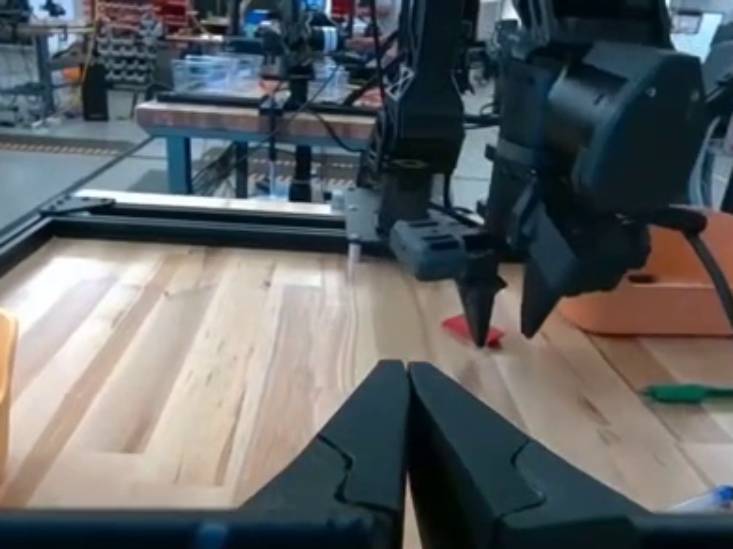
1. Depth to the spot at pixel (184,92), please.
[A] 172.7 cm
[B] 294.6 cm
A
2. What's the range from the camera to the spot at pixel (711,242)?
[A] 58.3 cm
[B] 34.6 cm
A
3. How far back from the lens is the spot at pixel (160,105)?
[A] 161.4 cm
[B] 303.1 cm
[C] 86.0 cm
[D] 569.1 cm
A
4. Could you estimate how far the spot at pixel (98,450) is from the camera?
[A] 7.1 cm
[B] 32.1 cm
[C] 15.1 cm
B
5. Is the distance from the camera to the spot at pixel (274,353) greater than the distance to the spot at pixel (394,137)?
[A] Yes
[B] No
B
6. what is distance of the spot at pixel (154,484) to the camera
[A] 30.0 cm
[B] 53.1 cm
A
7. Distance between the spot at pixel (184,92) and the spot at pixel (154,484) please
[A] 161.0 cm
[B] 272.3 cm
A
